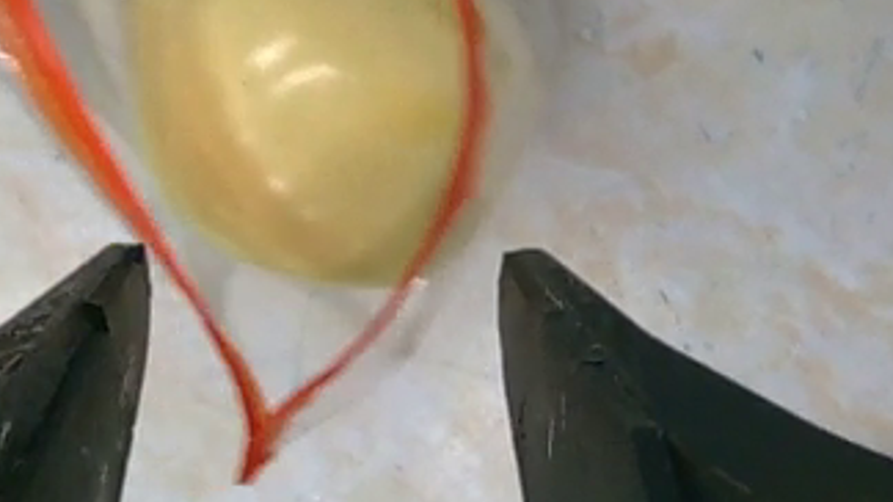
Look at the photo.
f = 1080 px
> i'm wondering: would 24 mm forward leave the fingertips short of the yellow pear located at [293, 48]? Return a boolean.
True
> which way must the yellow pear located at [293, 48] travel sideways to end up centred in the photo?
Right
